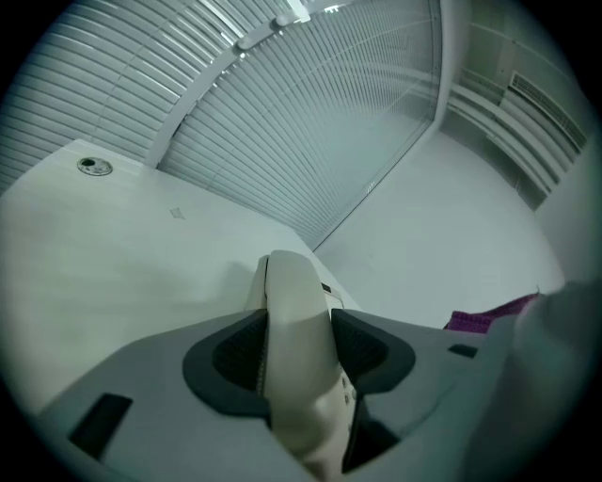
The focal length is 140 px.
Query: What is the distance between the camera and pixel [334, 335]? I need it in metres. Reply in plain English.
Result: 0.090 m.
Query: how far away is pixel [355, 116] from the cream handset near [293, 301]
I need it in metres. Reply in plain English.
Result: That's roughly 0.709 m.
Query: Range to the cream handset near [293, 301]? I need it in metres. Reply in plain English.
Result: That's 0.098 m.
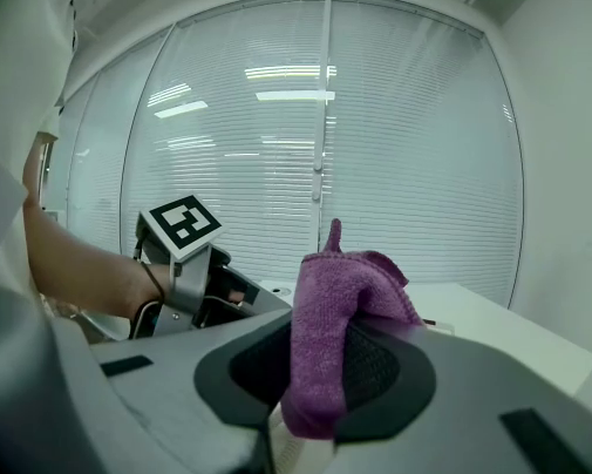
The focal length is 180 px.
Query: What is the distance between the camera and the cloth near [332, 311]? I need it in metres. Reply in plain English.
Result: 0.078 m.
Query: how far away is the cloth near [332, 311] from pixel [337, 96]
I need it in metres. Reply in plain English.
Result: That's roughly 0.807 m.
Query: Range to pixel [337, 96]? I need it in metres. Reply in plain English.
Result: That's 0.586 m.
